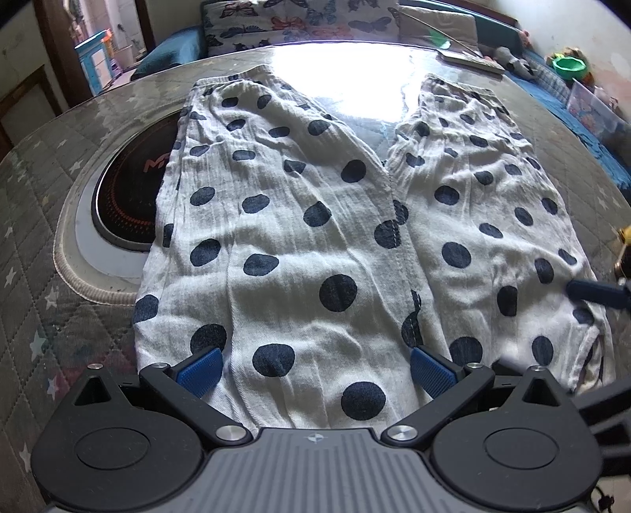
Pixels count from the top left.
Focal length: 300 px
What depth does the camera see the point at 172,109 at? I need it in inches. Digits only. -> 12.5
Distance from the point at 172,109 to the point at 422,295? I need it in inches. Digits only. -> 15.0
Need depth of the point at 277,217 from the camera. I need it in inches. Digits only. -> 8.1
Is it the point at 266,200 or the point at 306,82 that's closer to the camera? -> point at 266,200
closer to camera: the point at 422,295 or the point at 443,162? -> point at 422,295
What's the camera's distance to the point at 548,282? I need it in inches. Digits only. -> 7.0
